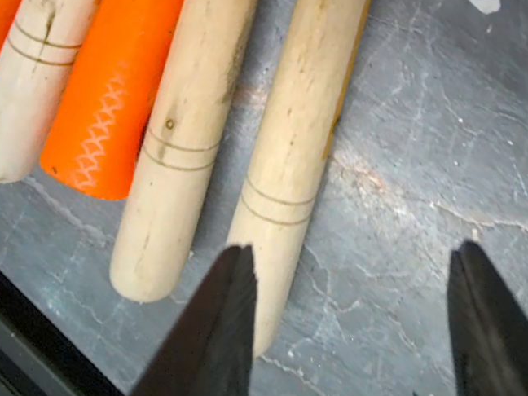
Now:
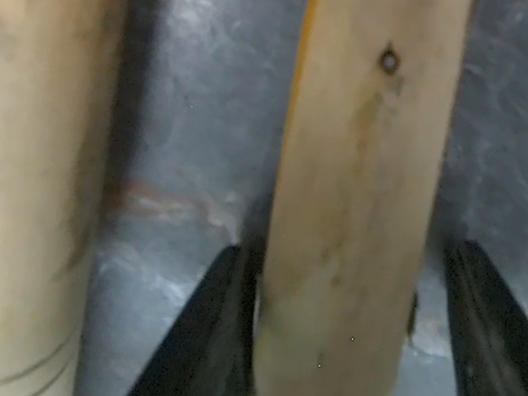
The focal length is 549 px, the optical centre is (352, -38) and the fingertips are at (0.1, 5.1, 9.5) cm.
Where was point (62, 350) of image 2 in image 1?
[211, 151]
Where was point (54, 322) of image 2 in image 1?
[212, 128]
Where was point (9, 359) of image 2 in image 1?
[193, 138]
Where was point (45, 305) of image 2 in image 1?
[211, 115]
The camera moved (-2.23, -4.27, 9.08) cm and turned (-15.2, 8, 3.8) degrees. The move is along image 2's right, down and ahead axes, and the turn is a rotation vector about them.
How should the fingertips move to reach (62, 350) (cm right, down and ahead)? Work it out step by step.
In image 1: (211, 151)
Lens distortion: small
Without the rotation = (211, 151) rotated by (15.2, -8, -3.8) degrees = (144, 14)
Disparity in y = 14 − 350 = -336 px
Pixels from centre = 14 − (-38) = 52 px
Depth = (focal length × move down − pixels from centre × move ahead) / disparity = (549 × (-4.27) − 52 × 9.08) / (-336) = (-2344.23 − 472.16) / (-336) = -2816.39 / (-336) = 8.4 cm
Right of the camera ≈ -4.4 cm
Down from the camera ≈ 5.5 cm
From the fingertips = (right, down, depth) − fingertips = (-4.4, 5.5, 8.4) − (0.1, 5.1, 9.5) = (-4.5, 0.4, -1.1) cm
Is that point where the fingertips would close? maybe
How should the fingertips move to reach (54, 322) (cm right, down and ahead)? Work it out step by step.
In image 1: (212, 128)
Lens distortion: small
Without the rotation = (212, 128) rotated by (15.2, -8, -3.8) degrees = (142, -7)
Disparity in y = -7 − 322 = -329 px
Pixels from centre = -7 − (-38) = 31 px
Depth = (focal length × move down − pixels from centre × move ahead) / disparity = (549 × (-4.27) − 31 × 9.08) / (-329) = (-2344.23 − 281.48) / (-329) = -2625.71 / (-329) = 8.0 cm
Right of the camera ≈ -4.3 cm
Down from the camera ≈ 4.9 cm
From the fingertips = (right, down, depth) − fingertips = (-4.3, 4.9, 8.0) − (0.1, 5.1, 9.5) = (-4.4, -0.2, -1.5) cm
Is that point where the fingertips would close? maybe
